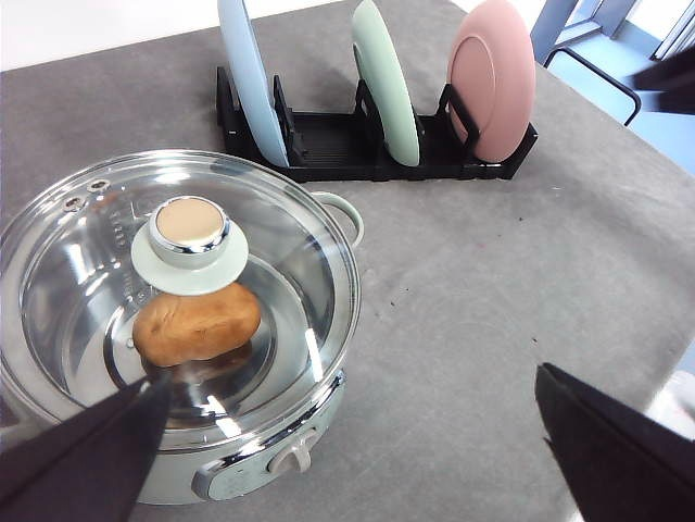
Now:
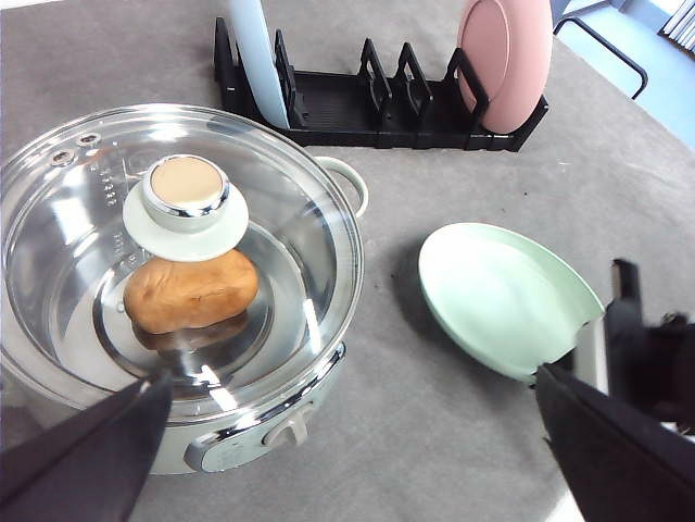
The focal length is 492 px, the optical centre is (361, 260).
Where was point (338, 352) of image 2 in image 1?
[338, 378]
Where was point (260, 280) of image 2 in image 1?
[262, 311]
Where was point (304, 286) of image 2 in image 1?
[305, 315]
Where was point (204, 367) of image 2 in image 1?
[210, 397]
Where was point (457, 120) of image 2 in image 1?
[450, 151]
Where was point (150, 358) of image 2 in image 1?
hidden
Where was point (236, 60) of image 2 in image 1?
[236, 105]
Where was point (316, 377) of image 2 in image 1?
[317, 403]
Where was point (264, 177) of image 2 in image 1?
[264, 214]
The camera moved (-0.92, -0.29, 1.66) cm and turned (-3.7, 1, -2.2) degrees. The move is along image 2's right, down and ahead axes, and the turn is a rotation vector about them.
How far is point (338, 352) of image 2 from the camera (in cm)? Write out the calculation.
Same point in image 1: (338, 378)
Lens distortion: small
Corrected for the turn = (338, 378) rotated by (3.7, -1, 2.2) degrees = (326, 344)
Shift in x = 326 - 338 = -12 px
Pixels from centre = 326 - 361 = -35 px
Depth = (focal length · move right - pixels from centre · move ahead) / shift = (492 · (-0.92) - (-35) · 1.66) / (-12) = (-452.64 - (-58.1)) / (-12) = -394.54 / (-12) = 32.9 cm
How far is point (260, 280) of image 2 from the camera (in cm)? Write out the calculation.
Same point in image 1: (262, 311)
Lens distortion: small
Corrected for the turn = (262, 311) rotated by (3.7, -1, 2.2) degrees = (252, 275)
Shift in x = 252 - 260 = -8 px, too small to triangulate
Estimated depth ≈ 44.5 cm
